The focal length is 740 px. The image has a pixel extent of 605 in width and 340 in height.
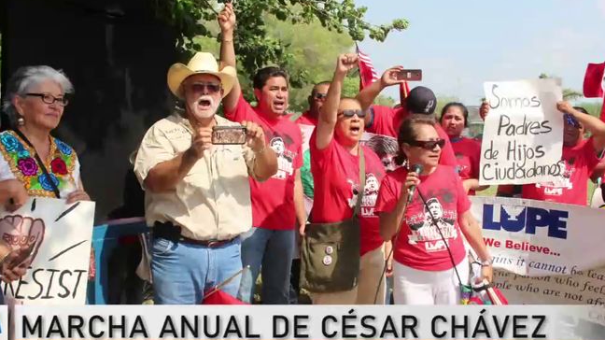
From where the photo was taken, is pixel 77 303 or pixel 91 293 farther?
pixel 91 293

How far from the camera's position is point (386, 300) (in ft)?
12.8

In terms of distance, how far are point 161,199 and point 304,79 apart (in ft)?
3.39

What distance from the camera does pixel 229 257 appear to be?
3.47m

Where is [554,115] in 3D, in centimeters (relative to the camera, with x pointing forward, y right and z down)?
(341, 115, -25)

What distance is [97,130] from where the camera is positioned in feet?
12.8

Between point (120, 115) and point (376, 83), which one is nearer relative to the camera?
point (376, 83)

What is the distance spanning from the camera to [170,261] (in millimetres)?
3377

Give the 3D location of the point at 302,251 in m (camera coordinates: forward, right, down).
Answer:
(3.83, 0.00, 0.42)

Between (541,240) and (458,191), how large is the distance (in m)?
0.51

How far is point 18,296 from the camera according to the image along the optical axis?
10.3 ft

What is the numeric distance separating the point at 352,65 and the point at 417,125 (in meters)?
0.41

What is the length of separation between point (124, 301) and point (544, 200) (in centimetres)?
221

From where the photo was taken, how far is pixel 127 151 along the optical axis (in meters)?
4.03

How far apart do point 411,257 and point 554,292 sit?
66 cm

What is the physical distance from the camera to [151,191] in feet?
11.1

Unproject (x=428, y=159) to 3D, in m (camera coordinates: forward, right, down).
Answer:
(3.43, 0.58, -0.05)

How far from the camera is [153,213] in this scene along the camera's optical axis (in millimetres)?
3402

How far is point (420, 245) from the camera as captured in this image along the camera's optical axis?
3.50m

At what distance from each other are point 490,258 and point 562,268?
1.10ft
